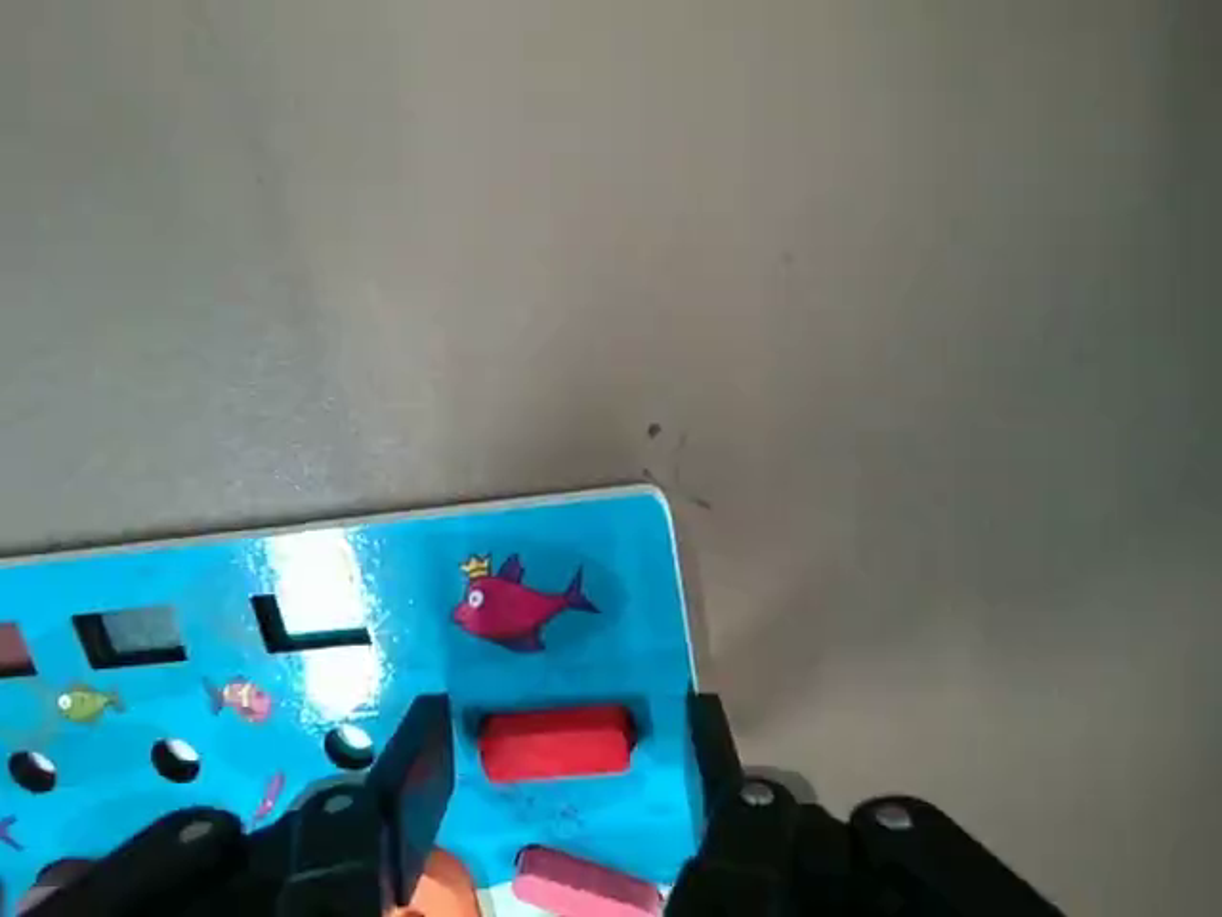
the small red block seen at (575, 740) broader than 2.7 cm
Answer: no
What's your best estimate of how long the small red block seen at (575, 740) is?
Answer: 3.3 cm
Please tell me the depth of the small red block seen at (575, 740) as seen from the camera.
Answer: 15.7 cm
